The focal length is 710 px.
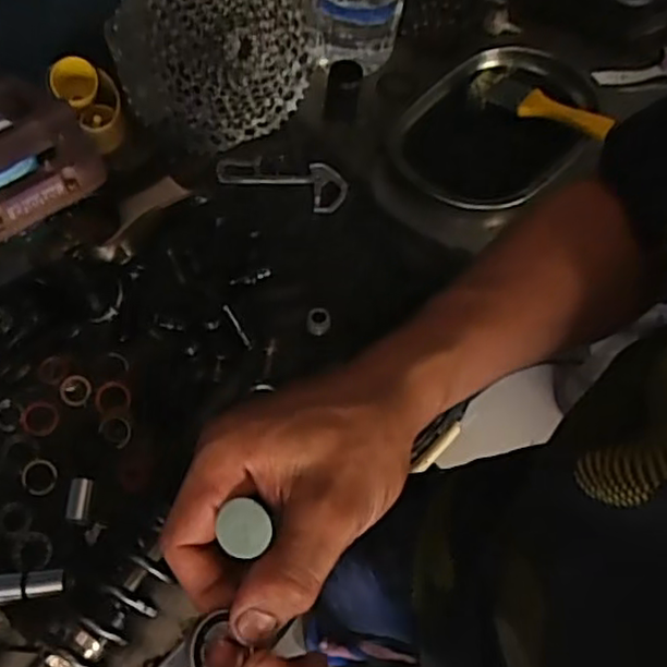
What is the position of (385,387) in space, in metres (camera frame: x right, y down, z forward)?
(0.020, 0.023, 0.308)

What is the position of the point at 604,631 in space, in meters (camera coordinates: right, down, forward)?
(0.110, 0.125, 0.319)

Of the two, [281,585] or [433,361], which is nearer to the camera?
[281,585]

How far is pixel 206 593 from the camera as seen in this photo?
0.927ft

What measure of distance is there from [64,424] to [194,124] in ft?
1.01

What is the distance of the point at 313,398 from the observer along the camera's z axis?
298mm

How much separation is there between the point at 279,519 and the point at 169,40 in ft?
1.60

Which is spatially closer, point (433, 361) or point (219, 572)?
point (219, 572)

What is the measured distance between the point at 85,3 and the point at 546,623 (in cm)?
56.9

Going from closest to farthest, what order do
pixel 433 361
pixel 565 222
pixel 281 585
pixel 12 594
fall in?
pixel 281 585
pixel 433 361
pixel 565 222
pixel 12 594

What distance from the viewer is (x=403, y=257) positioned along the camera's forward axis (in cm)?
65.1

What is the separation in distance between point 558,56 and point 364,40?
0.647 feet

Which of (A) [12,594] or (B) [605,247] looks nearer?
(B) [605,247]

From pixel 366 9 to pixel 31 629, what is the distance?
2.115ft

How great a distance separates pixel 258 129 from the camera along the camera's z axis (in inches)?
27.70

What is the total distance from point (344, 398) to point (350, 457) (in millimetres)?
26

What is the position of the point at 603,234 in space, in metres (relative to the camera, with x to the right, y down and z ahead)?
(0.135, -0.051, 0.393)

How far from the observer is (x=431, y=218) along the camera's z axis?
69.0 centimetres

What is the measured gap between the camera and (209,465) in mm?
281

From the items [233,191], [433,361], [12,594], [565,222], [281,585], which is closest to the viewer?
[281,585]

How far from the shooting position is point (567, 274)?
385mm

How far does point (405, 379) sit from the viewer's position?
313mm

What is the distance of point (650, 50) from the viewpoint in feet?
2.54
